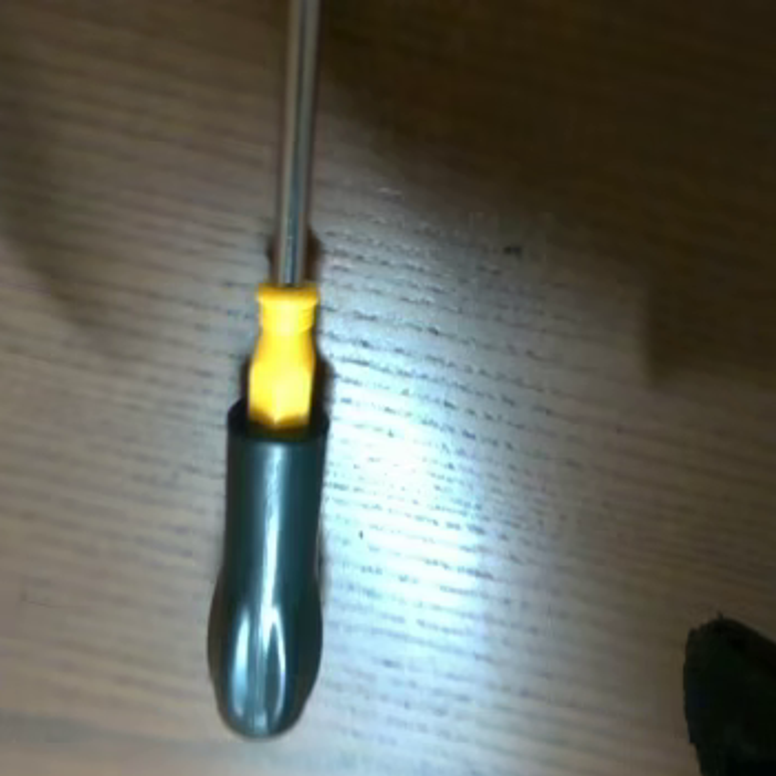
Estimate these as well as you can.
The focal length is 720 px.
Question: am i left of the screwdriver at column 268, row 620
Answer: No.

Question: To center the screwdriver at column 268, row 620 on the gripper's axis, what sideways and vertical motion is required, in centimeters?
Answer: Left 1.2 centimetres and down 2.5 centimetres.

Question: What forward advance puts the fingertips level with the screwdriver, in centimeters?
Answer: ~3.2 centimetres.

